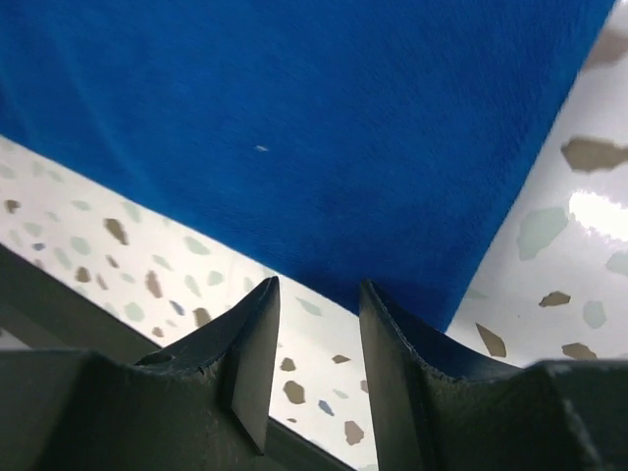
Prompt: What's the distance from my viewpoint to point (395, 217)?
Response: 14.7 centimeters

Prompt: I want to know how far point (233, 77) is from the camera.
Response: 15.0 centimeters

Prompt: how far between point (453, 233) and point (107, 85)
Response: 16.7 centimeters

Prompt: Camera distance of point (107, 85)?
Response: 17.7 centimeters

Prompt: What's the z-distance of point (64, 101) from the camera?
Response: 19.3 centimeters

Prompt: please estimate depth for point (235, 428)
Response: 7.5 centimeters

